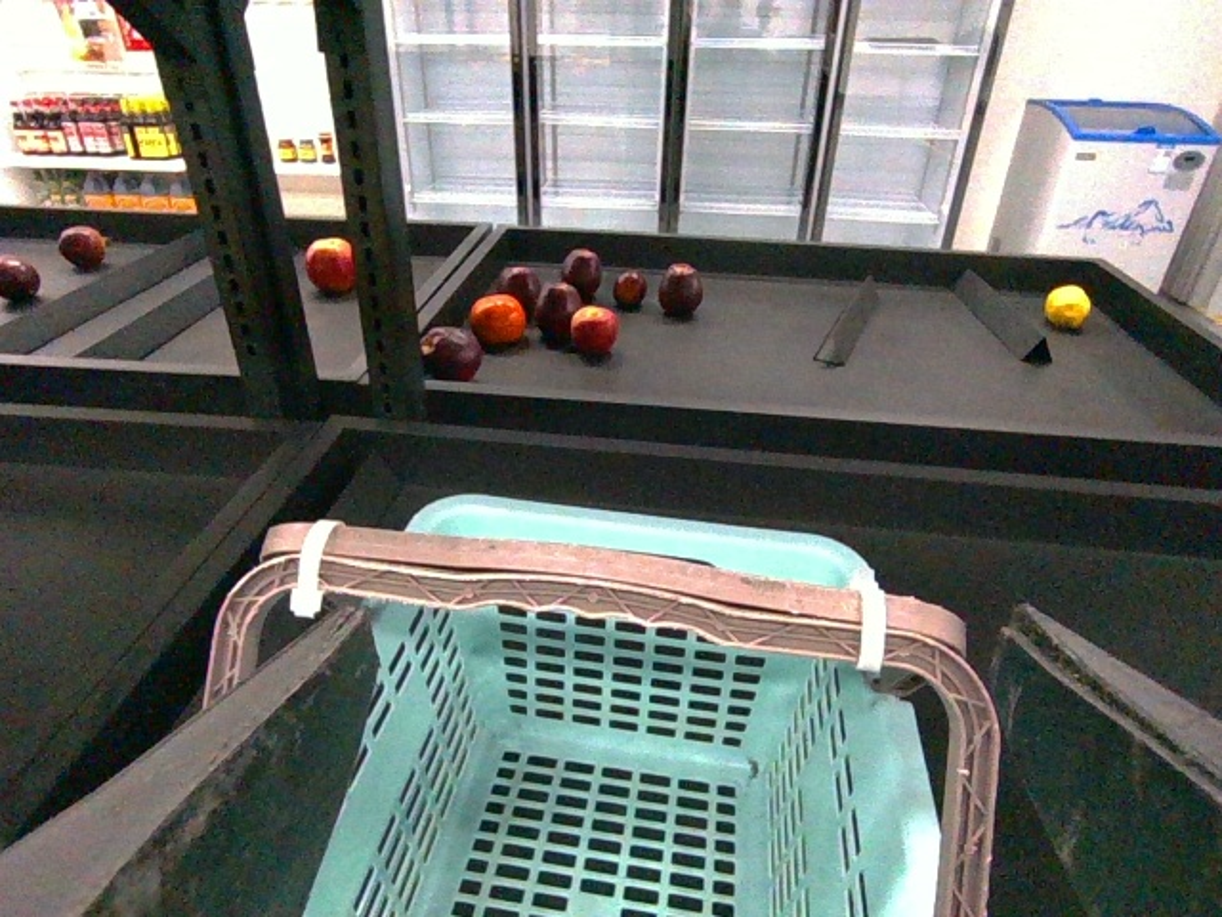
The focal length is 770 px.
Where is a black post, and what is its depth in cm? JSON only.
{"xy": [346, 37], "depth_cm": 63.3}
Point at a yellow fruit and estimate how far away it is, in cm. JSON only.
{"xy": [1066, 306], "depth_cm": 131.7}
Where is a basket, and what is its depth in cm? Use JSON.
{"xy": [562, 763], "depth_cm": 54.9}
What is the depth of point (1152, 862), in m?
0.074
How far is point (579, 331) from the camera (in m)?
1.169
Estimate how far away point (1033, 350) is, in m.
1.208
